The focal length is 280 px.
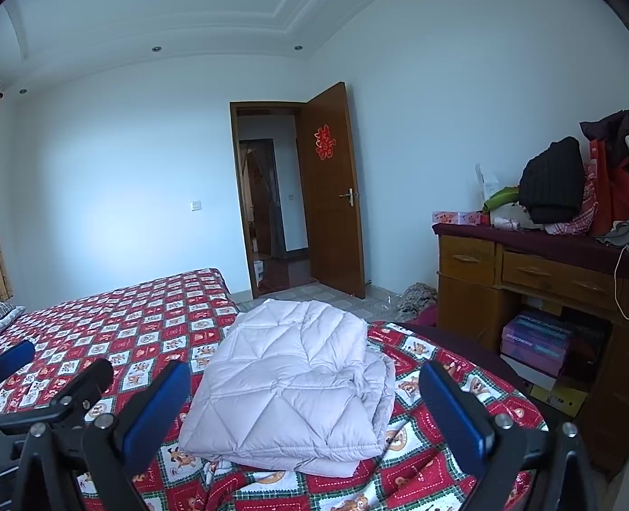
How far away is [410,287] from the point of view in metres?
1.95

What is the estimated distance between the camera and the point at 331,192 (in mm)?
2609

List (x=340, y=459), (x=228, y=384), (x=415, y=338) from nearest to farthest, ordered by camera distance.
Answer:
(x=340, y=459) → (x=228, y=384) → (x=415, y=338)

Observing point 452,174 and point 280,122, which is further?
point 280,122

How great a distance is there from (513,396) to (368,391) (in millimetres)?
272

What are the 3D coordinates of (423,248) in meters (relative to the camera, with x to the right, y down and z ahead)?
(0.784, -0.064, 1.890)

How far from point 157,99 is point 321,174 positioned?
1849 millimetres

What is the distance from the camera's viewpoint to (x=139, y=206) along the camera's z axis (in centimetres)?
215.1

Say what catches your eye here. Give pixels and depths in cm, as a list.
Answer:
- wooden dresser (535, 282): 72.7 cm

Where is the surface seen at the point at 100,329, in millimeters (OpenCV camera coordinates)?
(-832, 265, 805)

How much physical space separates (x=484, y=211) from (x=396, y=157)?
1.01m

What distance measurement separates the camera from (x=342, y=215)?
2533 mm

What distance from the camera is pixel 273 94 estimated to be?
2605mm

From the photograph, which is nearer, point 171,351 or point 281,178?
point 171,351

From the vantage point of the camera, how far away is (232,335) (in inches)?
18.68

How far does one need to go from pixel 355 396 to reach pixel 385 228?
2.02 metres

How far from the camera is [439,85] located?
1405 mm

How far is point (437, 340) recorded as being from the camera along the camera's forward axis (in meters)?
0.56
